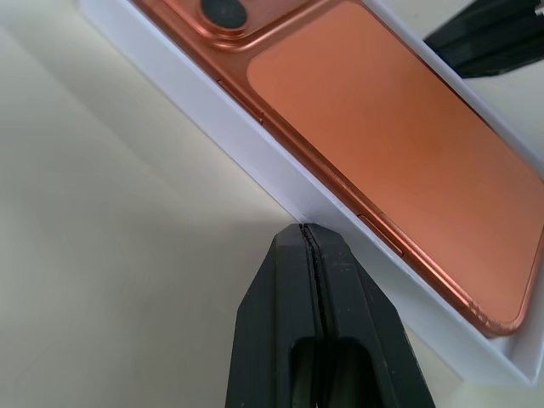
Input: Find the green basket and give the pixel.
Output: This image doesn't seem to have a green basket in it.
Input: Give the pixel coordinates of a white box.
Output: column 254, row 144
Input: Assess if pixel column 172, row 118 is at a larger distance from the camera than pixel column 287, row 268. Reply YES or NO.
Output: YES
Input: Find the real distance, not the image one, between pixel column 294, row 266 and pixel column 229, row 58. I need it in meters. Round it.
Output: Straight-line distance, pixel column 294, row 266 to pixel column 229, row 58: 0.06 m.
